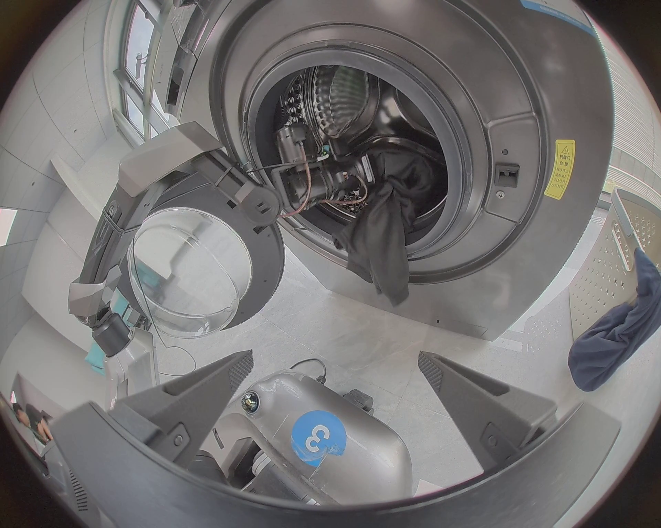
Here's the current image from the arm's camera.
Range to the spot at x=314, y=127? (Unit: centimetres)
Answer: About 45.5 cm from the camera.
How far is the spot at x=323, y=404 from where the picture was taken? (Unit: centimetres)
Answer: Close to 29.1 cm.
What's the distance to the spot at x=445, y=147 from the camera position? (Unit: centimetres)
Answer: The spot at x=445, y=147 sits about 11.8 cm away.
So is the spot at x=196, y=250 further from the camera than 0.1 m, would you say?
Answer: Yes
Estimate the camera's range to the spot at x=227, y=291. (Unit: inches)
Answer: About 15.8 in.
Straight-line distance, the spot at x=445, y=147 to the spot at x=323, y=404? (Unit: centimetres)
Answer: The distance is about 42.5 cm.
